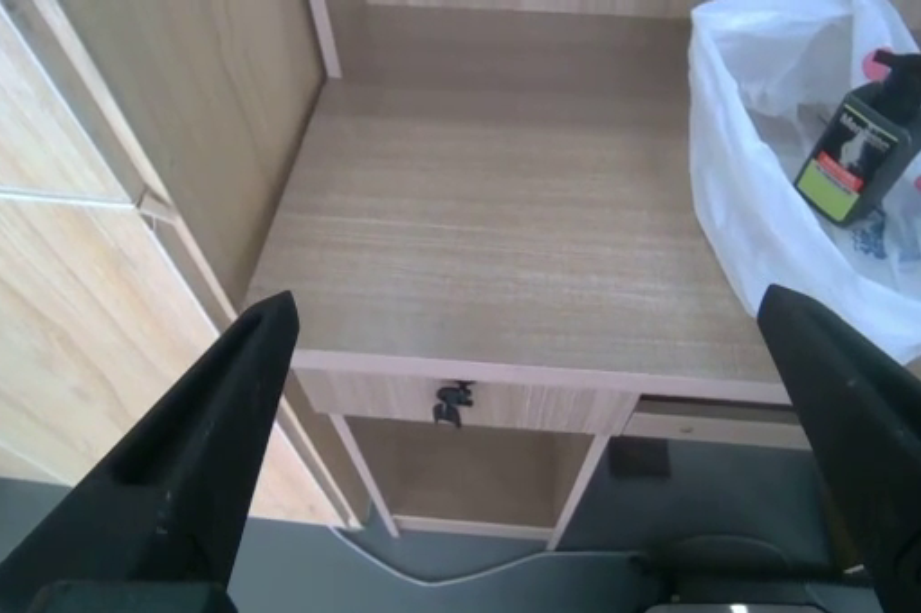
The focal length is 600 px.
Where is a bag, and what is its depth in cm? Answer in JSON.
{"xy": [900, 271], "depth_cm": 45.5}
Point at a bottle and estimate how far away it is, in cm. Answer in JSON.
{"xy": [880, 127], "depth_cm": 42.4}
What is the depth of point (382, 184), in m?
0.51
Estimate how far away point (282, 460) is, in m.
0.71
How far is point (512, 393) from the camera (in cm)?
47.9
